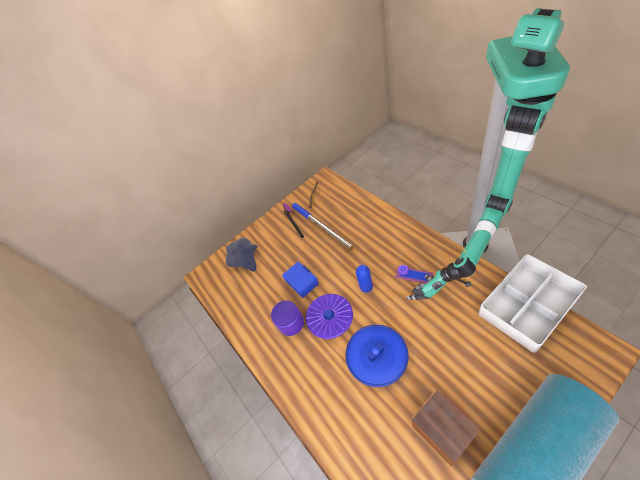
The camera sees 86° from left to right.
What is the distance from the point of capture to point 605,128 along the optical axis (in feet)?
7.37

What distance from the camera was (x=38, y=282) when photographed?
2009 mm

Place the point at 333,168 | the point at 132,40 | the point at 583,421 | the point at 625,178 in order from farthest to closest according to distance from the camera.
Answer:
the point at 333,168
the point at 625,178
the point at 132,40
the point at 583,421

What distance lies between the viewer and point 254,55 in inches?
94.60

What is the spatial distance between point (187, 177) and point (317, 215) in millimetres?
1094

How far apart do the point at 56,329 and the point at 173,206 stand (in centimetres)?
110.7

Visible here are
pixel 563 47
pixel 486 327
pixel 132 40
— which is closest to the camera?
pixel 486 327

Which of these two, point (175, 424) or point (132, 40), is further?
point (175, 424)

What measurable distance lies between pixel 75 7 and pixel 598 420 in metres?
2.77

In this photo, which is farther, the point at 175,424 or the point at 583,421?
the point at 175,424

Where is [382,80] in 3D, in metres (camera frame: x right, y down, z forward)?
(0.616, -1.573, 3.372)

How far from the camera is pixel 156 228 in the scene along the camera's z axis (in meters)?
2.59

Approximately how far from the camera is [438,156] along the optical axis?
3266mm

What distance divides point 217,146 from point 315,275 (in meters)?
1.36

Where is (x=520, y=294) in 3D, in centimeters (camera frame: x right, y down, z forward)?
(88.5, 24.1, 150.9)

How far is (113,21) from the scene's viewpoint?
5.943ft

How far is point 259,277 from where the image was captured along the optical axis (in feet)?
6.42

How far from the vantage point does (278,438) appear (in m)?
2.11

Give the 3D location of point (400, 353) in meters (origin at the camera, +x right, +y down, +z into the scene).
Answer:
(0.357, 0.503, 1.515)

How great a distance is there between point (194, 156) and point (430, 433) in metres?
2.25

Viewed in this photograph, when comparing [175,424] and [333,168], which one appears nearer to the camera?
[175,424]

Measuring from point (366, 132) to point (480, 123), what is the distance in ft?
3.68

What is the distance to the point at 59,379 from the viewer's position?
1515 millimetres
